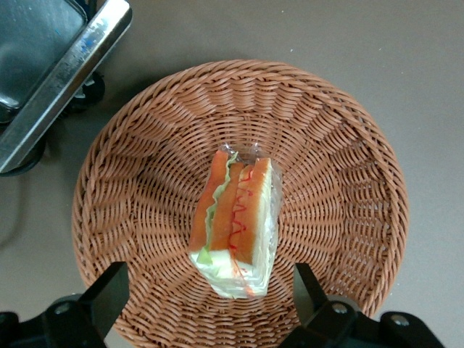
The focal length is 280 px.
Question: If the metal-edged bin seen at (51, 80) were nudged toward the picture's centre line, which way would it travel, right or left?
Options: right | left
Answer: right

Question: If I pad the canvas so the metal-edged bin seen at (51, 80) ends up centred, which side needs no padding, right or left?
Options: left | right
Answer: right

